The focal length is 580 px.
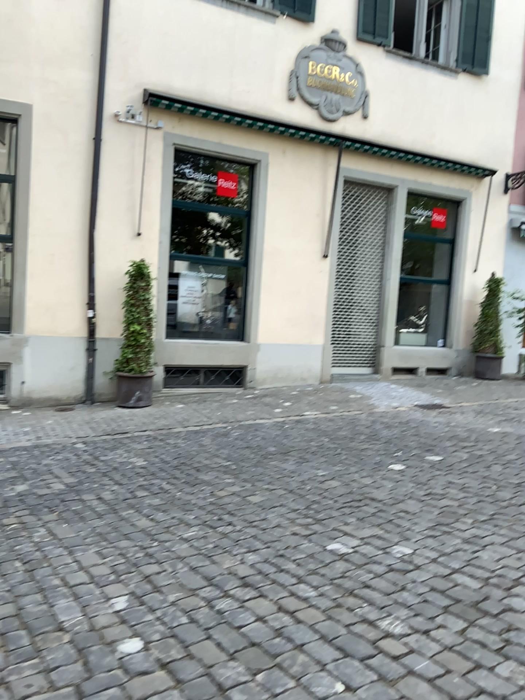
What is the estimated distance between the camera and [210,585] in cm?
292

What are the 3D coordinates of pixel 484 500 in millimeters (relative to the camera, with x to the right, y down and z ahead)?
(1596, 1104, 4191)

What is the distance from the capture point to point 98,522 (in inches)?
152

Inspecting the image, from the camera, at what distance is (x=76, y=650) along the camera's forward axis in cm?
237

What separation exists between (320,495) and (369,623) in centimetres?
184

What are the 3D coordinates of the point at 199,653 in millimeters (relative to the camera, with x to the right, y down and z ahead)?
(-258, 1229, 2328)

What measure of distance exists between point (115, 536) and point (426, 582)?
1.89 metres

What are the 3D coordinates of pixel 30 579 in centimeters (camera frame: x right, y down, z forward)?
(-122, 121, 303)

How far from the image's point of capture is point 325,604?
2.70 m

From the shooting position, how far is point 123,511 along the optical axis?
13.4 ft

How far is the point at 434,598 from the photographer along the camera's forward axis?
274 cm

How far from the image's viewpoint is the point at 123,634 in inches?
97.6

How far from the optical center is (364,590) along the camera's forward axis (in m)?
2.83

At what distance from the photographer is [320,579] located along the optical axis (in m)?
2.96
